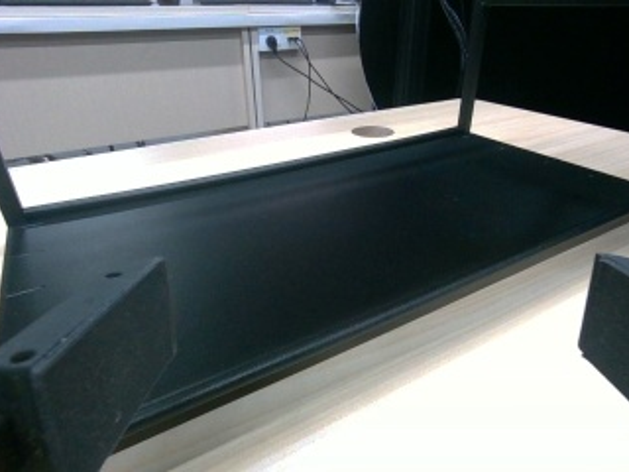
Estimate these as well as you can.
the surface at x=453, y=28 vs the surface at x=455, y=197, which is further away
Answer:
The surface at x=453, y=28
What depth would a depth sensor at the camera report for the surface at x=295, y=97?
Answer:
Approximately 155.6cm
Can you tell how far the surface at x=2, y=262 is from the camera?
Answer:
Approximately 21.4cm
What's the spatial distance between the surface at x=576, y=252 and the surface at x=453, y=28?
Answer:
Approximately 122.8cm
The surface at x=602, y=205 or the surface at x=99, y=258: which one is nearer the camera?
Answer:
The surface at x=99, y=258
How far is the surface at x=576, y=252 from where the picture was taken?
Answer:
Approximately 21.8cm
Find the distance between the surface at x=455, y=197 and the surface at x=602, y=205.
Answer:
Approximately 9.0cm
